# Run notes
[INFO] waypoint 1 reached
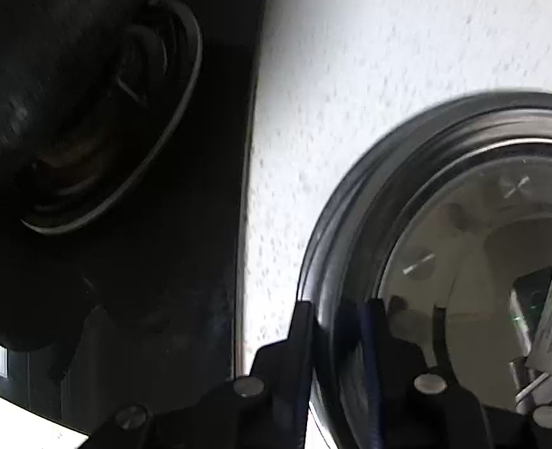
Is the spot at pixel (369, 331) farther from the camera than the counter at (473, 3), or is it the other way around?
the counter at (473, 3)
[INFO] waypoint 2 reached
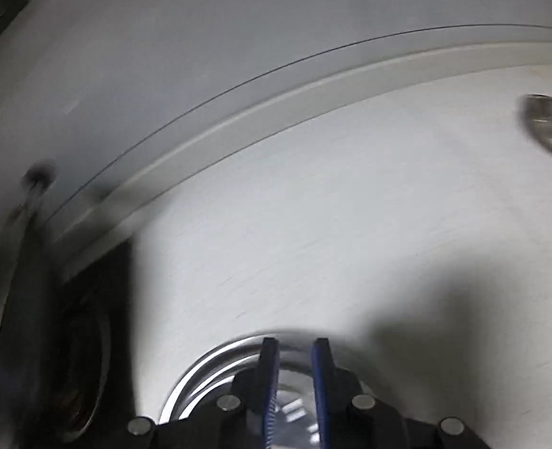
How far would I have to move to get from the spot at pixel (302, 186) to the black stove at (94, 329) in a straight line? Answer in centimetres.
28.7 cm
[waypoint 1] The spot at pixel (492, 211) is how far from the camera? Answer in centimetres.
13.4 cm
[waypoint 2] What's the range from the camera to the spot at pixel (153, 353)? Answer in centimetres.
25.0 cm
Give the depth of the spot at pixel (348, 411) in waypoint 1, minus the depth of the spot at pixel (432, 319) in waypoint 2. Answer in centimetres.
-7.2 cm
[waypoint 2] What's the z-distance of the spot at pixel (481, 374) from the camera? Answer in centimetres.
14.5 cm
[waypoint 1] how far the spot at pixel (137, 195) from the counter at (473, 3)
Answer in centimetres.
23.0 cm
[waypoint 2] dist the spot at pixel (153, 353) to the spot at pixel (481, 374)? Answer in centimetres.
28.7 cm
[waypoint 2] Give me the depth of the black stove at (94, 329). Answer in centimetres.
27.4 cm
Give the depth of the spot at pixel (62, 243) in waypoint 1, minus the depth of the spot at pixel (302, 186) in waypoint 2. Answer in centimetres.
-9.5 cm
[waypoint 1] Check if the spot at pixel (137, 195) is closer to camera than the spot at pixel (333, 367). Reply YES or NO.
NO
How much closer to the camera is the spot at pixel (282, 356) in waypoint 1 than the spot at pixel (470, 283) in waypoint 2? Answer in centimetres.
9.6 cm
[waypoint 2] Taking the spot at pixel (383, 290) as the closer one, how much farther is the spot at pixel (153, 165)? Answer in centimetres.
15.6 cm
